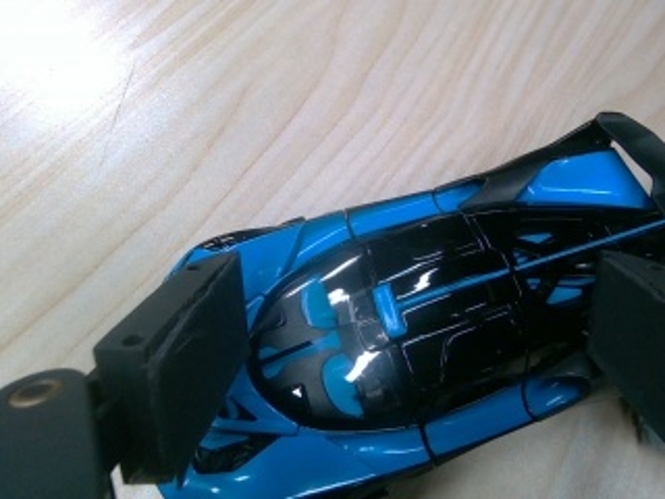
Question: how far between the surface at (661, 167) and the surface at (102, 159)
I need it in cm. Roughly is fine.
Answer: 17 cm.

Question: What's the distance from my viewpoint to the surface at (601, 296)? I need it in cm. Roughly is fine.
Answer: 8 cm.

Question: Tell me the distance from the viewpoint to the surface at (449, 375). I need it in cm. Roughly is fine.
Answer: 9 cm.

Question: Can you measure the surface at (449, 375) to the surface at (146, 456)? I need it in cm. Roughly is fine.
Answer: 6 cm.

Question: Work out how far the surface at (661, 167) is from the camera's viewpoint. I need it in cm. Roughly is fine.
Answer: 11 cm.

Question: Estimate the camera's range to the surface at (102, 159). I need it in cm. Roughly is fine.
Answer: 15 cm.

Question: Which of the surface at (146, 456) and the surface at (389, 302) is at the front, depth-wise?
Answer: The surface at (146, 456).

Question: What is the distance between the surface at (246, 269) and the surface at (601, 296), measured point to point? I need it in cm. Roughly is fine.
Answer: 8 cm.

